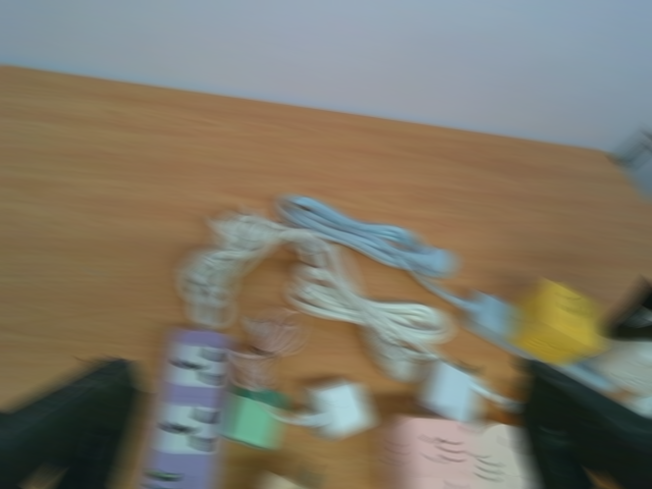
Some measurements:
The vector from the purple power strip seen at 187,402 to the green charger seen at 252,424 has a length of 5 cm.
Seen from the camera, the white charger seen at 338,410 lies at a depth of 34 cm.
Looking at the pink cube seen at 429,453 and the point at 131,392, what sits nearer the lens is the point at 131,392.
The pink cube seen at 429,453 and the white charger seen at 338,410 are 8 cm apart.
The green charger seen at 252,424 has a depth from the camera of 32 cm.
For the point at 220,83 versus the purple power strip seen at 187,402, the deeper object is the point at 220,83.
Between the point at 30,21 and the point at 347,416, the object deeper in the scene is the point at 30,21.
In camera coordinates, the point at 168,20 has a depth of 50 cm.
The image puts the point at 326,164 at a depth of 56 cm.
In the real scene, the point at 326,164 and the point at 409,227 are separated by 15 cm, point to point.
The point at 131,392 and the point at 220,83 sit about 57 cm from each other.
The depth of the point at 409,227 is 53 cm.
